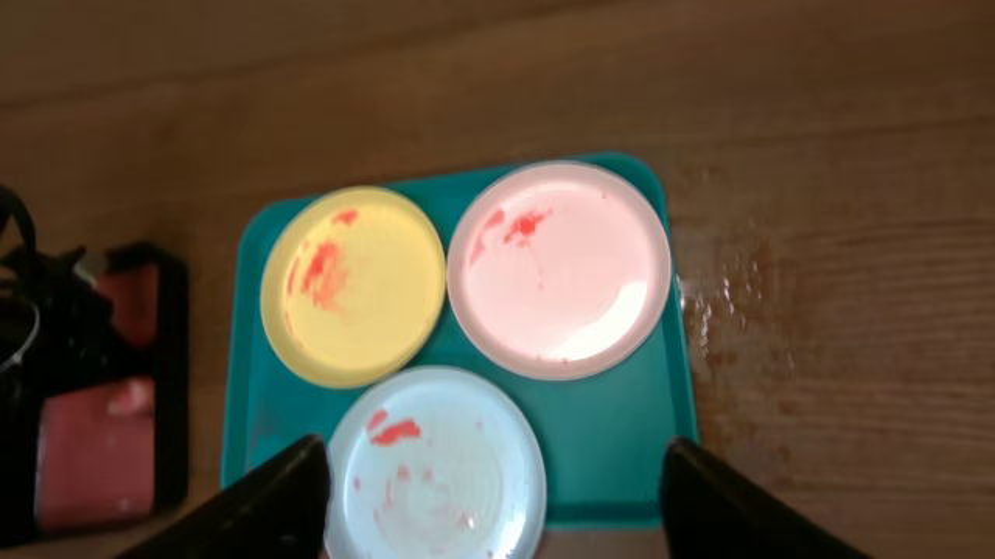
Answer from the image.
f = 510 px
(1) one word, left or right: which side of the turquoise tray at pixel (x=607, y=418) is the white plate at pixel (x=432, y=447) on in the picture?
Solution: Left
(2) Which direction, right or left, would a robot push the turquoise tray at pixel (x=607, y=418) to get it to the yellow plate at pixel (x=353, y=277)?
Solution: Left
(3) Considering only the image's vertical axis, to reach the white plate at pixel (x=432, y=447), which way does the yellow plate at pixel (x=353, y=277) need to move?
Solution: Down
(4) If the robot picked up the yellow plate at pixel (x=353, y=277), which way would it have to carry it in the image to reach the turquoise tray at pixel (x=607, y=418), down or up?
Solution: Down
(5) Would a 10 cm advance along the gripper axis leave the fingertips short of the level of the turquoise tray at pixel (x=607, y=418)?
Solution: Yep
